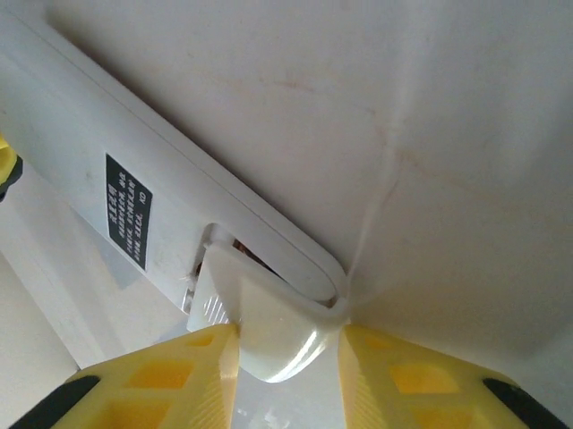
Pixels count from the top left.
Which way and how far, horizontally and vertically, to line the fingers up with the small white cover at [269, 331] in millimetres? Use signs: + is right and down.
-5, -9
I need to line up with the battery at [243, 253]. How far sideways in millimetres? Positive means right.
-11
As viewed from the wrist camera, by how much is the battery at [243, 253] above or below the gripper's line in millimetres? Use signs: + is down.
-28
